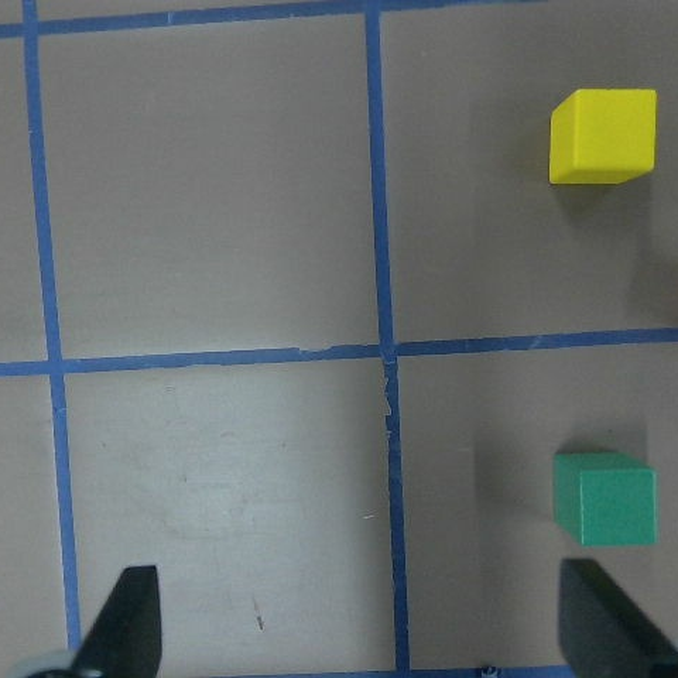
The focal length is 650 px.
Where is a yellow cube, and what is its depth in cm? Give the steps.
Position in the image: (602, 127)
Edge pixels: (551, 136), (654, 136)
Span in pixels = 654 - 551 = 103 px
Real span: about 6.2 cm
Depth = focal length * real span / span in pixels = 650 * 6.2 / 103 = 39.1 cm
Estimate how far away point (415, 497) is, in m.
0.470
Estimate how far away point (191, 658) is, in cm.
48.3
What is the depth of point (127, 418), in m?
0.473
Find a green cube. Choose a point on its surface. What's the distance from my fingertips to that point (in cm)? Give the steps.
Where the fingertips would meet: pixel (354, 576), depth: about 16.0 cm
Green cube: pixel (605, 490), depth: about 41.6 cm
Forward = object depth - fingertip depth = 41.6 - 16.0 = 25.6 cm
Right of the fingertips: about 17.9 cm
Down from the fingertips: about 3.7 cm
Total distance = sqrt(forward^2 + right^2 + down^2) = sqrt(25.6^2 + 17.9^2 + 3.7^2) = 31.5 cm
